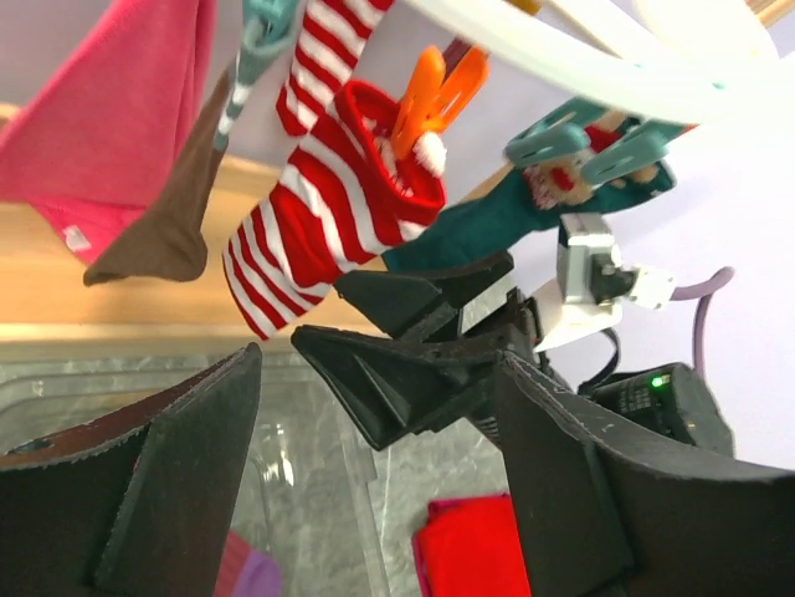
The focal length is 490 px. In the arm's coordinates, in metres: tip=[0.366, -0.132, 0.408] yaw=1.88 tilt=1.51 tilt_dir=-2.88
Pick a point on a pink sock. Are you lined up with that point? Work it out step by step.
Pink sock: pixel (90, 149)
Going straight down, the gripper lands at: (101, 533)
Offset right in the image ≈ -0.125 m
Offset up in the image ≈ 0.269 m
Image right, in the arm's axes = (cos(yaw), sin(yaw)) = (cos(1.88), sin(1.88)) = (-0.304, 0.953)
Image up, in the arm's axes = (-sin(yaw), cos(yaw)) = (-0.953, -0.304)
Move = offset right × image right + offset up × image up = -0.125 × (-0.304, 0.953) + 0.269 × (-0.953, -0.304) = (-0.218, -0.201) m
Target = tip + move = (0.366, -0.132) + (-0.218, -0.201) = (0.148, -0.333) m
Distance to move = √((-0.218)² + (-0.201)²) = 0.297 m
Lined up (within 0.02 m)? 0.297 ≥ 0.02, so no
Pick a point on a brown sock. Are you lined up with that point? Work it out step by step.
Brown sock: pixel (162, 245)
Going straight down, the gripper lands at: (101, 533)
Offset right in the image ≈ -0.053 m (as if seen from straight overhead; perspective puts the point's pixel right of the landing spot)
Offset up in the image ≈ 0.137 m
Image right, in the arm's axes = (cos(yaw), sin(yaw)) = (cos(1.88), sin(1.88)) = (-0.304, 0.953)
Image up, in the arm's axes = (-sin(yaw), cos(yaw)) = (-0.953, -0.304)
Move = offset right × image right + offset up × image up = -0.053 × (-0.304, 0.953) + 0.137 × (-0.953, -0.304) = (-0.114, -0.092) m
Target = tip + move = (0.366, -0.132) + (-0.114, -0.092) = (0.252, -0.224) m
Distance to move = √((-0.114)² + (-0.092)²) = 0.146 m
Lined up (within 0.02 m)? 0.146 ≥ 0.02, so no
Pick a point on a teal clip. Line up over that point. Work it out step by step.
Teal clip: pixel (641, 148)
Going straight down, the gripper lands at: (101, 533)
Offset right in the image ≈ 0.110 m
Offset up in the image ≈ 0.129 m
Image right, in the arm's axes = (cos(yaw), sin(yaw)) = (cos(1.88), sin(1.88)) = (-0.304, 0.953)
Image up, in the arm's axes = (-sin(yaw), cos(yaw)) = (-0.953, -0.304)
Move = offset right × image right + offset up × image up = 0.110 × (-0.304, 0.953) + 0.129 × (-0.953, -0.304) = (-0.156, 0.066) m
Target = tip + move = (0.366, -0.132) + (-0.156, 0.066) = (0.210, -0.066) m
Distance to move = √((-0.156)² + 0.066²) = 0.169 m
Already lined up (within 0.02 m)? 0.169 ≥ 0.02, so no
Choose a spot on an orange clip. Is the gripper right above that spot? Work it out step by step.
Orange clip: pixel (431, 102)
Going straight down, the gripper lands at: (101, 533)
Offset right in the image ≈ 0.004 m
Offset up in the image ≈ 0.107 m
Image right, in the arm's axes = (cos(yaw), sin(yaw)) = (cos(1.88), sin(1.88)) = (-0.304, 0.953)
Image up, in the arm's axes = (-sin(yaw), cos(yaw)) = (-0.953, -0.304)
Move = offset right × image right + offset up × image up = 0.004 × (-0.304, 0.953) + 0.107 × (-0.953, -0.304) = (-0.103, -0.029) m
Target = tip + move = (0.366, -0.132) + (-0.103, -0.029) = (0.263, -0.161) m
Distance to move = √((-0.103)² + (-0.029)²) = 0.107 m
Lined up (within 0.02 m)? 0.107 ≥ 0.02, so no
